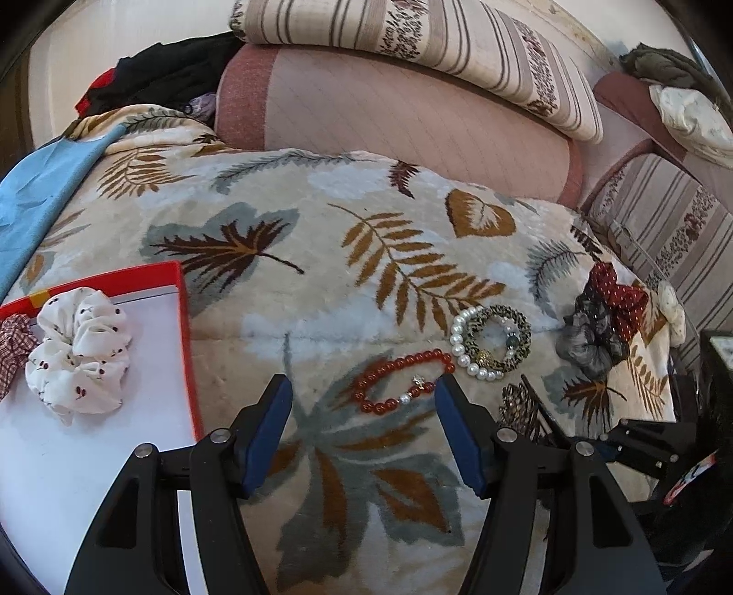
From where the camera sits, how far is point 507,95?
33.4cm

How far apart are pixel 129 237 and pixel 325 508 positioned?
0.895 feet

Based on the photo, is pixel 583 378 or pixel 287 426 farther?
pixel 583 378

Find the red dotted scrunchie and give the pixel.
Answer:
(619, 293)

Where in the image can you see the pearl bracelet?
[463, 353]

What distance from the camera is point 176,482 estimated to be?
0.188 feet

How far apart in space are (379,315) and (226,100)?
0.444m

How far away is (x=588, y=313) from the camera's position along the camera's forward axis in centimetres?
22.3

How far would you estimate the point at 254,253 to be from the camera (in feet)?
0.706

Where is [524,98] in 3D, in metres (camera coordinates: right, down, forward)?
(0.274, -0.357, 0.325)

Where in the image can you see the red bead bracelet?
[403,380]

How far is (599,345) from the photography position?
21.2 centimetres

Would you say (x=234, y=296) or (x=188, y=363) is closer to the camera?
(x=188, y=363)

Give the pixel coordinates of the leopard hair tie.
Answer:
(500, 339)

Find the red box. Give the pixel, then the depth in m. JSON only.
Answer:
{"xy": [181, 320], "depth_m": 0.137}

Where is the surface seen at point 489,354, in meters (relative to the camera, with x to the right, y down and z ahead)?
(0.099, 0.038, 0.206)

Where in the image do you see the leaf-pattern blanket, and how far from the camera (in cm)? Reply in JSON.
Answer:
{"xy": [321, 256], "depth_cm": 23.0}

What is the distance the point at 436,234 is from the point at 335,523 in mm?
275

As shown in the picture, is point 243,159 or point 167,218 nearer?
point 167,218

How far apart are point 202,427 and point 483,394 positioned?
185mm

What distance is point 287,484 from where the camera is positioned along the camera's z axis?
12.4cm

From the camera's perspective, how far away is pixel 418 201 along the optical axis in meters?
0.332

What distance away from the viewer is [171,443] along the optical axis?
4.41 inches
